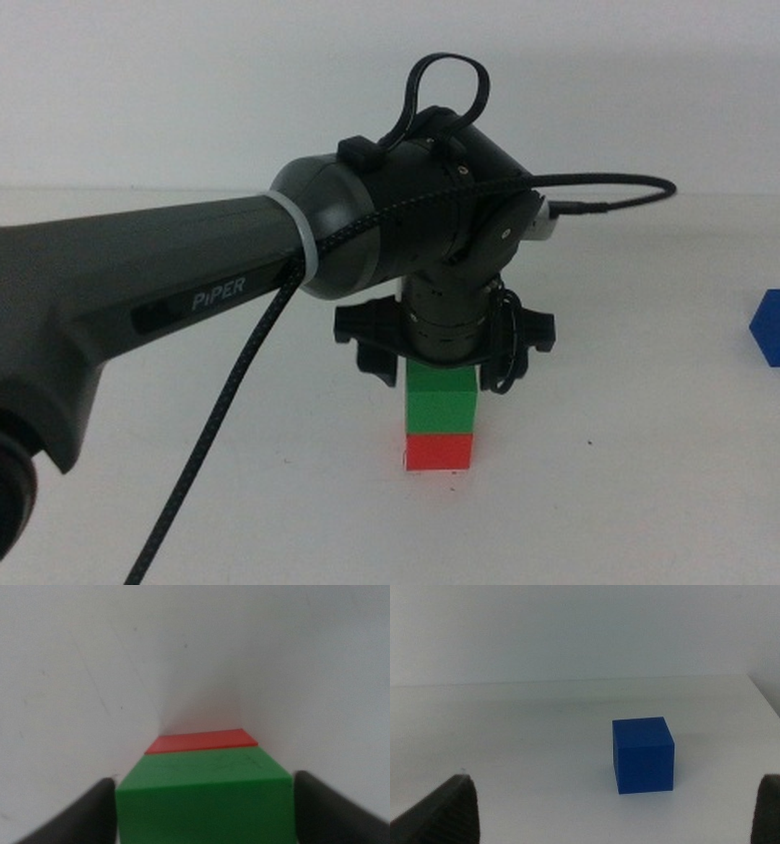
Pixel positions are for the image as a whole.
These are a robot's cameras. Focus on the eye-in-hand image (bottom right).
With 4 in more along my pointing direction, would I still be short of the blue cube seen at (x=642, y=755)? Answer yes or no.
yes
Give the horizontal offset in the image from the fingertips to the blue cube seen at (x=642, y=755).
1.4 in to the right
